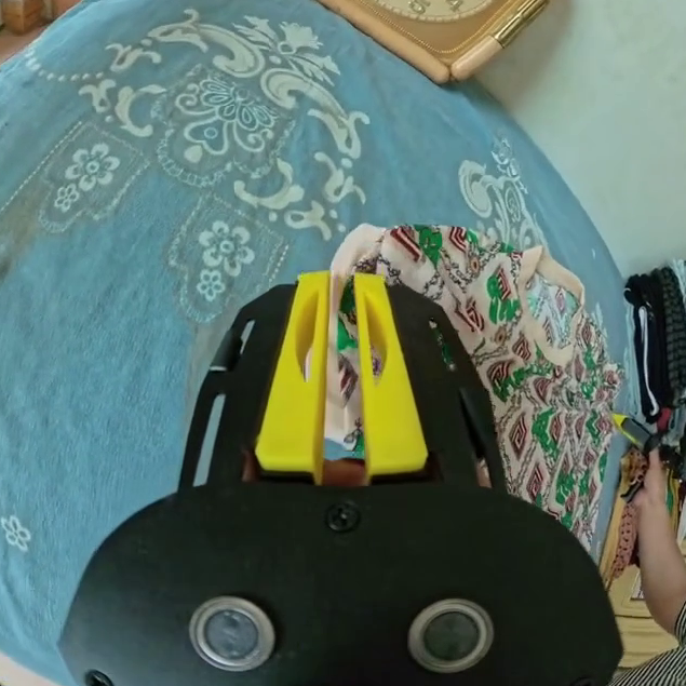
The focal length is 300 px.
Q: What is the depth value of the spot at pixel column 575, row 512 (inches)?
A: around 15.7 inches
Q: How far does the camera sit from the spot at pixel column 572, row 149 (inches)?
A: around 18.9 inches
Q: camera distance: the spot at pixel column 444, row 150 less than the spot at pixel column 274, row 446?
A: no
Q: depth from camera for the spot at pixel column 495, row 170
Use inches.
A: around 14.9 inches
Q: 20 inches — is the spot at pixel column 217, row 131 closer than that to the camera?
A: yes
